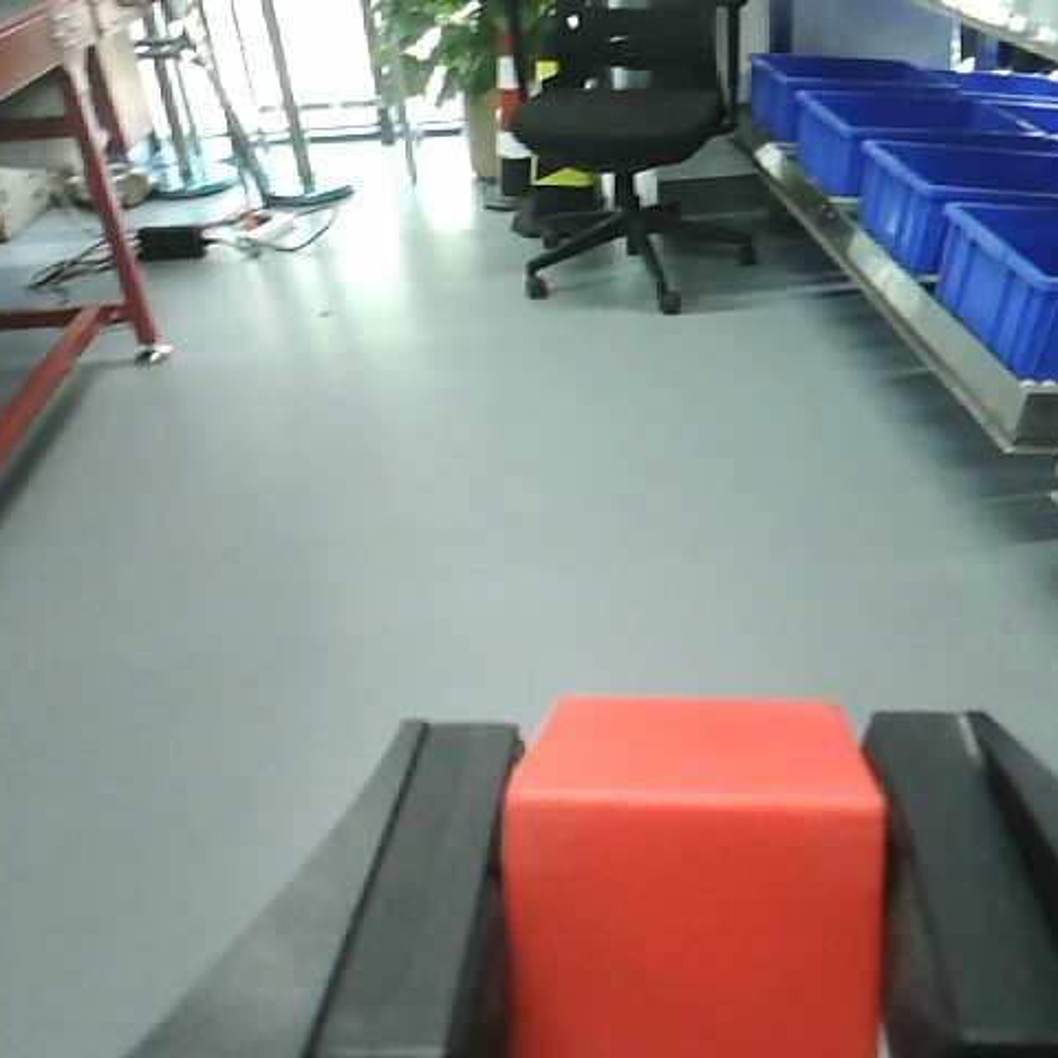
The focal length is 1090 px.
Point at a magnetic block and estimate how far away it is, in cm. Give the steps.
Location: (693, 843)
Opposite edges: (505, 878), (882, 878)
Apparent size = 882 - 505 = 377 px
Physical size ≈ 3.2 cm
Depth = focal length * physical size / apparent size = 1090 * 3.2 / 377 = 9.3 cm
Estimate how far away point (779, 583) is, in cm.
179.7
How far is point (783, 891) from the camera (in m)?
0.092
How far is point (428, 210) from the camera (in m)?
3.535
